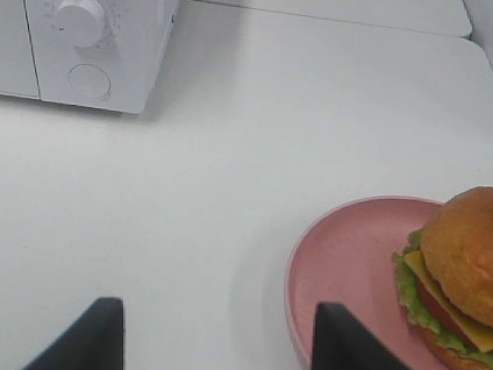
Query: What advance is still needed to bring the fingertips level with the salmon-pink plate at (345, 269) (millimetres)? Reply in plain English.
Result: That'd be 267 mm.
Query: How far must you still advance to be level with the burger at (492, 274) (millimetres)? Reply in plain English.
Result: Looks like 192 mm.
Query: Find the left/right offset of the burger at (492, 274) relative to the tips of the gripper. Use millimetres. Reply in plain English.
Result: 157 mm right, more or less.
Query: How far does the salmon-pink plate at (345, 269) sit to either side of the jaws (millimetres)? Reply in plain English.
Result: It comes to 92 mm right.
